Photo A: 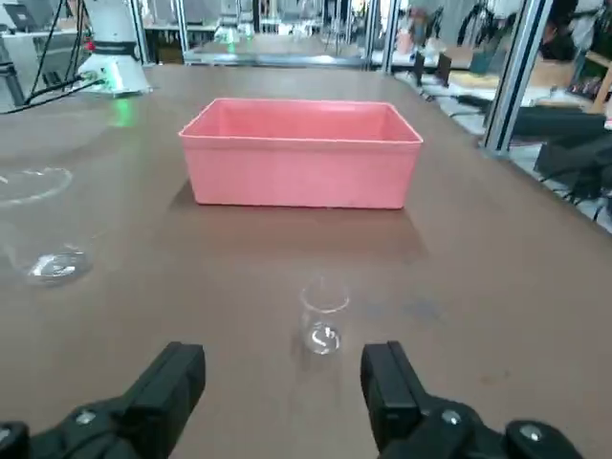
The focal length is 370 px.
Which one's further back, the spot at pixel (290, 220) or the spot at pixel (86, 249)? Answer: the spot at pixel (290, 220)
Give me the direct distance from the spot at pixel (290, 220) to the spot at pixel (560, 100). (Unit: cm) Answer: 133.2 cm
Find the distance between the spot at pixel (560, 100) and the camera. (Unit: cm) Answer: 132.8 cm
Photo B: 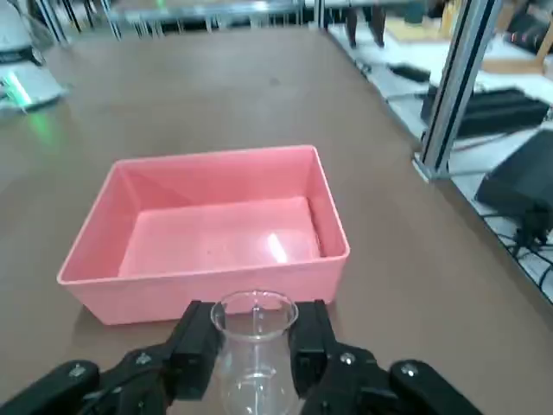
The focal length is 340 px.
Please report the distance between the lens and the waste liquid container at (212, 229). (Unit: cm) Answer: 54.8 cm
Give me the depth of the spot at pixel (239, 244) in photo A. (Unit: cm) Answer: 44.4 cm
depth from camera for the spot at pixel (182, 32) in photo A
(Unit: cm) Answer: 236.2 cm
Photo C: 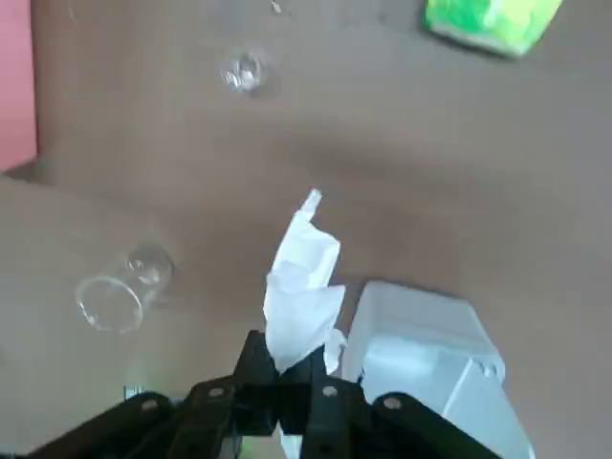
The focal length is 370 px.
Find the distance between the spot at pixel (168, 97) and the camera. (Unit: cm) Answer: 41.6 cm
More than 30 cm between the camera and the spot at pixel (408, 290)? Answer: yes
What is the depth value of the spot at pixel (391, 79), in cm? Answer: 38.3 cm
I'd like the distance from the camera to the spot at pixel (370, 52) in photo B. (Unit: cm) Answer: 121.4 cm
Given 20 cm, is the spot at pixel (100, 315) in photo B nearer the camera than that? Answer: no
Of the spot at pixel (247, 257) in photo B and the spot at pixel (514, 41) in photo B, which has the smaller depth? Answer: the spot at pixel (247, 257) in photo B
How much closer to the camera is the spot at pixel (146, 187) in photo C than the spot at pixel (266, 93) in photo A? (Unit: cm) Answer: 78.2 cm
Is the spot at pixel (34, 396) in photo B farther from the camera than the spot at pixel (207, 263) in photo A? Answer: no
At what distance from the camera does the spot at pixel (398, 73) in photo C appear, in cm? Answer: 38.1 cm
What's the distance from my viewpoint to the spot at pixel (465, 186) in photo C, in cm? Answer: 41.9 cm
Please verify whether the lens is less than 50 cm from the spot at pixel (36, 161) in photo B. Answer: no
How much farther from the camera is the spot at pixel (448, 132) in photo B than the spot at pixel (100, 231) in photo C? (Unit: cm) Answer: 10.2 cm
